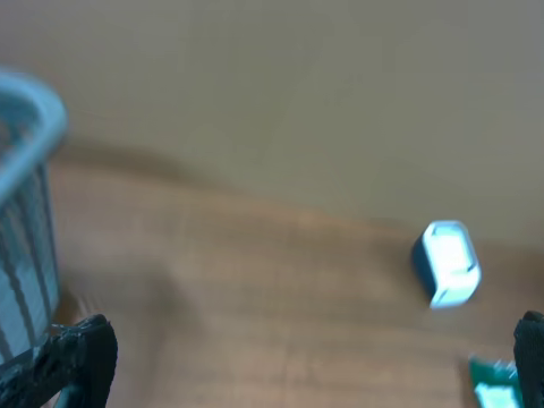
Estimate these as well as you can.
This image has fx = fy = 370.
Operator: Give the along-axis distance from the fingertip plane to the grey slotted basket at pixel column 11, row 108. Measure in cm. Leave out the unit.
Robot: 22.3
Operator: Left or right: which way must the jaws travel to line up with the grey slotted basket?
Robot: left
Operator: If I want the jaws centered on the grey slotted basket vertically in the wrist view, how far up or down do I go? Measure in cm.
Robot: up by 1.4
